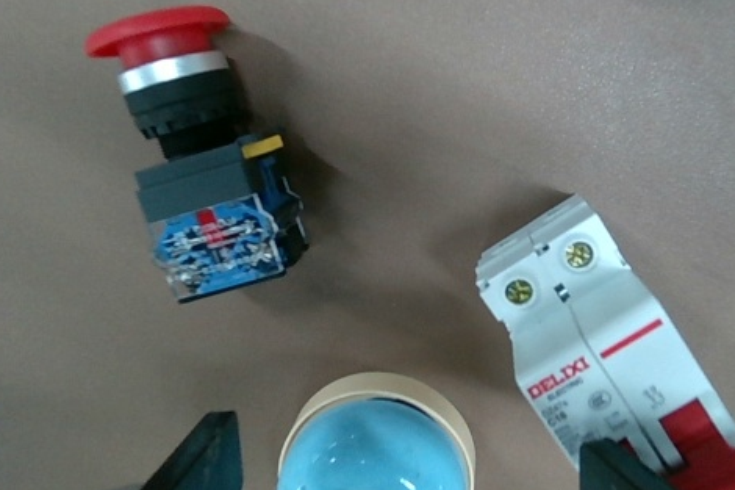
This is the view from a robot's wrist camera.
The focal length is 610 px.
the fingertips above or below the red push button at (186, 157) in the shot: below
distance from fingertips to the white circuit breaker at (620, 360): 6.2 centimeters
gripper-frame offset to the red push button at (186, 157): 6.2 centimeters to the left, 7.1 centimeters up, 0.8 centimeters forward
